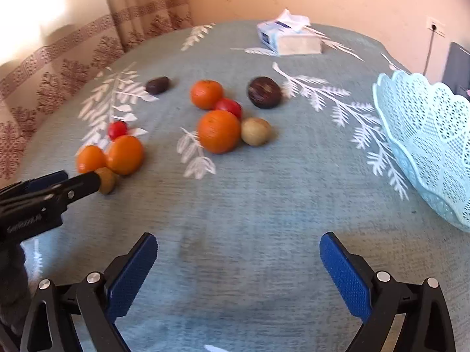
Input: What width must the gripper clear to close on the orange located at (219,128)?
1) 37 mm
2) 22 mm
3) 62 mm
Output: 1)
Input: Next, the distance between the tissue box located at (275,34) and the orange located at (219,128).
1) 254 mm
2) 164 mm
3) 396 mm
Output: 1)
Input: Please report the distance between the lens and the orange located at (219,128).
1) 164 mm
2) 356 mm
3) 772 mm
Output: 1)
